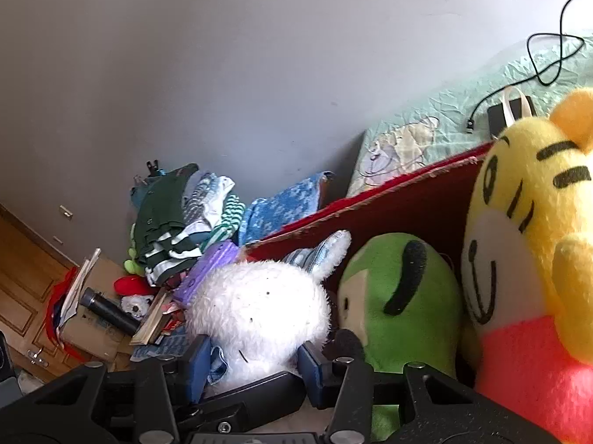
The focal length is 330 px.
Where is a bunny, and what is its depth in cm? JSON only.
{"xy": [257, 313], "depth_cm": 13.4}
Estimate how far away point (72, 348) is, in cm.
105.3
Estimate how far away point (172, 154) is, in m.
0.878
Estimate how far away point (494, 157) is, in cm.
10.3
